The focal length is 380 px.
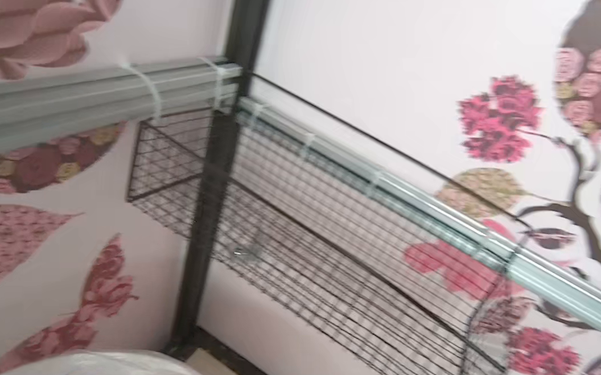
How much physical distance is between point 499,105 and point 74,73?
38.6 centimetres

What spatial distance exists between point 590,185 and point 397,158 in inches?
7.85

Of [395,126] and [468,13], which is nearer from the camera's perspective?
[468,13]

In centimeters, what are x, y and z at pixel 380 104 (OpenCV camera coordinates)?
(9.3, -8.8, 43.0)

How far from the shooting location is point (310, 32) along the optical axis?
1.445ft

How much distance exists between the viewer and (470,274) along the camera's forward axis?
0.452 meters

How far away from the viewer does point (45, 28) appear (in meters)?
0.294

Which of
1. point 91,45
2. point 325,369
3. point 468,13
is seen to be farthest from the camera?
point 325,369

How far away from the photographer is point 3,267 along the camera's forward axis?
14.11 inches

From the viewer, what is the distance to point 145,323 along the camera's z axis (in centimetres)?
62.0

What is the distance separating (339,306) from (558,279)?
292mm

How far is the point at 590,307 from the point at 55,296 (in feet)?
1.868

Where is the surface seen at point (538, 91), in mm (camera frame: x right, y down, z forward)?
(235, -88, 355)

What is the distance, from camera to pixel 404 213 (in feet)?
1.419

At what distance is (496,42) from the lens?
35.9 centimetres

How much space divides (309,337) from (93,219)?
1.163 feet

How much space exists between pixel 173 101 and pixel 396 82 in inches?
9.07

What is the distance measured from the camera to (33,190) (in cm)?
34.6

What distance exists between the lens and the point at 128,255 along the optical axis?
502 millimetres

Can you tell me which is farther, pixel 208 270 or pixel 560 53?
pixel 208 270

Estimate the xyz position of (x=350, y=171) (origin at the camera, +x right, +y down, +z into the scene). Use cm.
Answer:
(6.1, -1.7, 44.5)

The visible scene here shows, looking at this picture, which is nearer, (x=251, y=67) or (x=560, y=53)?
(x=560, y=53)

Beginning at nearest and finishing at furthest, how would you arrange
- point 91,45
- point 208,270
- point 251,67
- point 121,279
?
point 91,45
point 251,67
point 121,279
point 208,270
